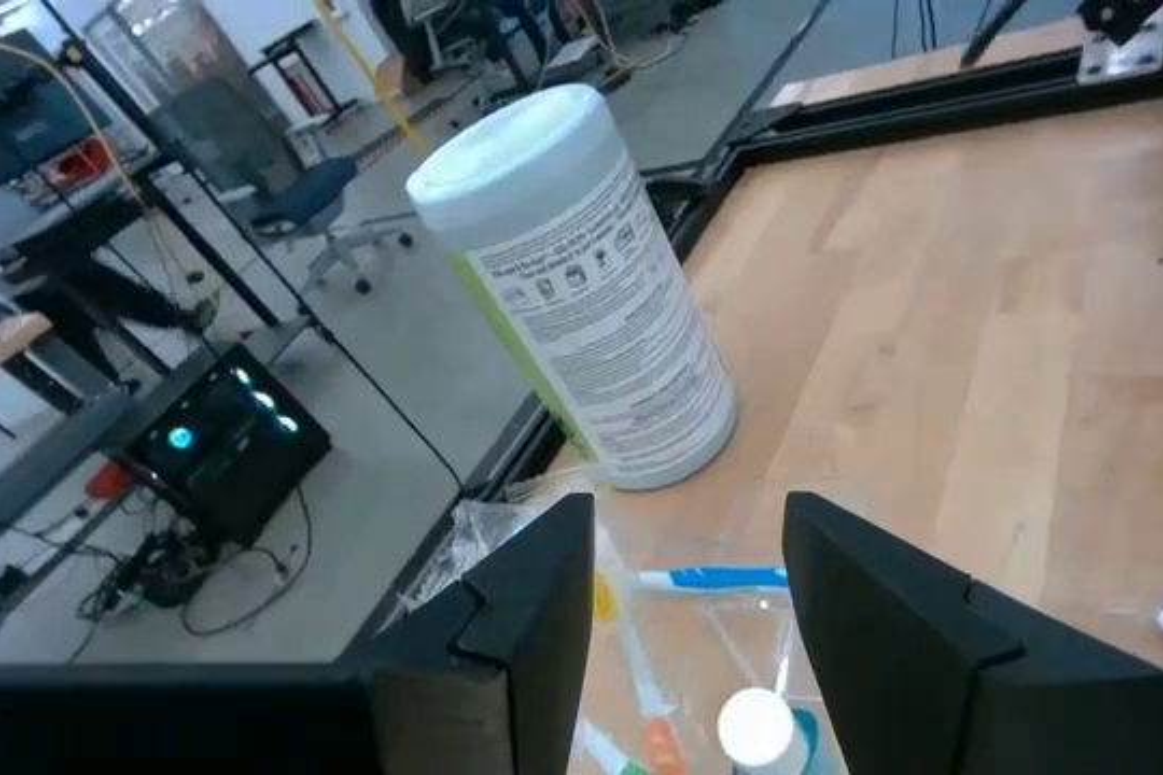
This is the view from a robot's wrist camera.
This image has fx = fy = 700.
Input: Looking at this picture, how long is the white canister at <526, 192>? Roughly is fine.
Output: 22cm
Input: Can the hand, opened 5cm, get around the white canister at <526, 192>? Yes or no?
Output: no
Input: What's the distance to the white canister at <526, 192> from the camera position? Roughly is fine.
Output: 30cm
